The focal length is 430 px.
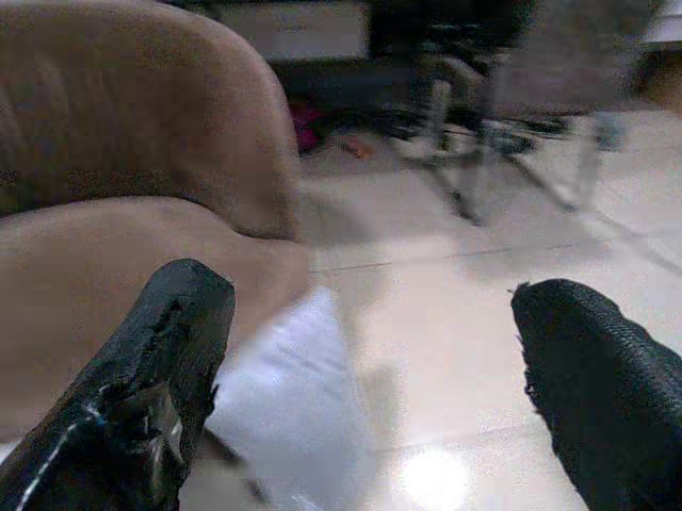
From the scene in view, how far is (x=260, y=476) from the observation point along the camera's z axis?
22.88 inches

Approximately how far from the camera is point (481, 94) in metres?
1.194

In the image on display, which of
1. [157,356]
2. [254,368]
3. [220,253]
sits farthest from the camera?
[220,253]

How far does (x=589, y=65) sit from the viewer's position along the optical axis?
42.22 inches

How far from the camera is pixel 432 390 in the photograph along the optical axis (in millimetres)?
923

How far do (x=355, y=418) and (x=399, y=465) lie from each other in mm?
215

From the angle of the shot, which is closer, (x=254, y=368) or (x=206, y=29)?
(x=254, y=368)

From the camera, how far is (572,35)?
39.66 inches

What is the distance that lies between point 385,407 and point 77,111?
83.1 centimetres

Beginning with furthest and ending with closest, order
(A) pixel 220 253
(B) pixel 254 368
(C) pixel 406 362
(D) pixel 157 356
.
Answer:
(C) pixel 406 362
(A) pixel 220 253
(B) pixel 254 368
(D) pixel 157 356

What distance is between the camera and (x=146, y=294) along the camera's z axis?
8.5 centimetres

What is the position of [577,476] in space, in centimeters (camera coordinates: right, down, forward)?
(4.5, 4.3, 8.2)

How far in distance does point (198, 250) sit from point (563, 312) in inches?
27.66

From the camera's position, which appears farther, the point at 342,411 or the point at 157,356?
the point at 342,411

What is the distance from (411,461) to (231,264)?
1.644 feet

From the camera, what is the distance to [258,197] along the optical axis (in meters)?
0.718

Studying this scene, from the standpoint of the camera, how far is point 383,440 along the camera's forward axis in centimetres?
84.6

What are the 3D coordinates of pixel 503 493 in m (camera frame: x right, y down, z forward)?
(0.291, 0.434, 0.773)

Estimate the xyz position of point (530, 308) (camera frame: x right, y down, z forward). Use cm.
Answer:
(4.2, 1.3, 9.6)

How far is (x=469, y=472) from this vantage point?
0.800m

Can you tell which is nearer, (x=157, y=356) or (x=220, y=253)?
(x=157, y=356)

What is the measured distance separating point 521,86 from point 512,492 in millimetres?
931

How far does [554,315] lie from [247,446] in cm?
54.9
